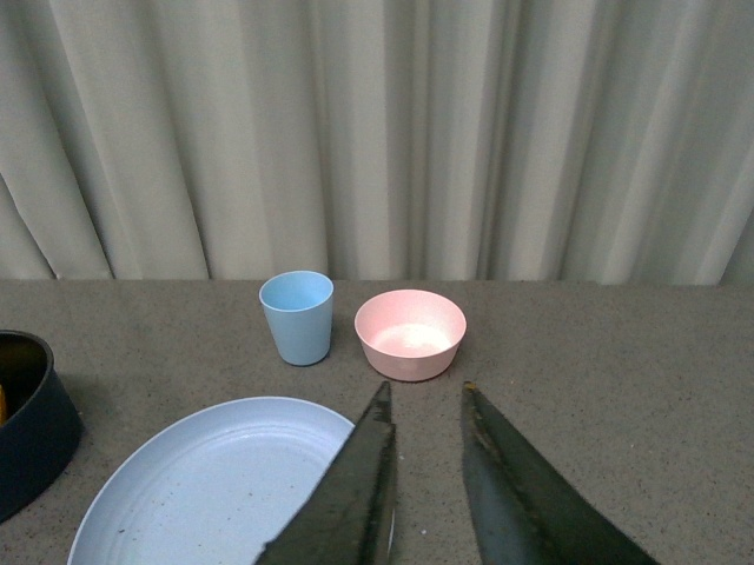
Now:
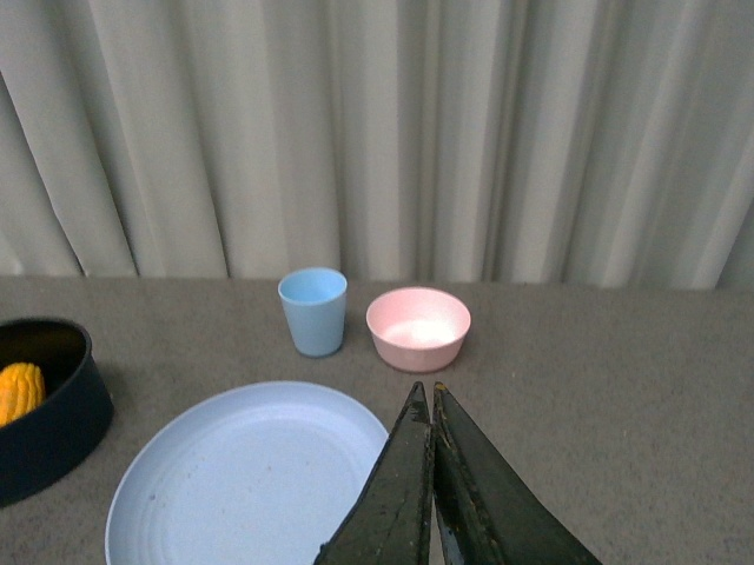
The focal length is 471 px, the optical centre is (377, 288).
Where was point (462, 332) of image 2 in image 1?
[457, 337]
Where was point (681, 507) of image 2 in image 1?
[695, 530]
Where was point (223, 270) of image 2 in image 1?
[203, 270]
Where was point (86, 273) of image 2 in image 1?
[57, 276]
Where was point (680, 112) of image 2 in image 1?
[686, 99]
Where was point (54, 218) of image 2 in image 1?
[20, 218]
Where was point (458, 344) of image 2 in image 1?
[454, 350]
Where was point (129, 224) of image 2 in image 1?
[101, 223]
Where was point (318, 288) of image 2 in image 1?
[303, 293]
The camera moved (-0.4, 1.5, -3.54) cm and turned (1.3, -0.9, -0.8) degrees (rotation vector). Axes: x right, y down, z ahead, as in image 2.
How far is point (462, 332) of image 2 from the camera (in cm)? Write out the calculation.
Match in image 1: (457, 337)
Lens distortion: small
Corrected for the turn = (457, 337) rotated by (-1.3, 0.9, 0.8) degrees = (464, 349)
Disparity in y = 349 - 332 = 17 px
Pixels from centre = 349 - 288 = 61 px
Depth = (focal length * move down - pixels from centre * move ahead) / disparity = (471 * 1.5 - 61 * (-3.54)) / 17 = (706.5 - (-215.94)) / 17 = 922.44 / 17 = 54.3 cm
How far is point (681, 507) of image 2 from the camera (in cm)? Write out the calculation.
Match in image 1: (695, 530)
Lens distortion: small
Corrected for the turn = (695, 530) rotated by (-1.3, 0.9, 0.8) degrees = (706, 551)
Disparity in y = 551 - 507 = 44 px
Pixels from centre = 551 - 288 = 263 px
Depth = (focal length * move down - pixels from centre * move ahead) / disparity = (471 * 1.5 - 263 * (-3.54)) / 44 = (706.5 - (-931.02)) / 44 = 1637.52 / 44 = 37.2 cm
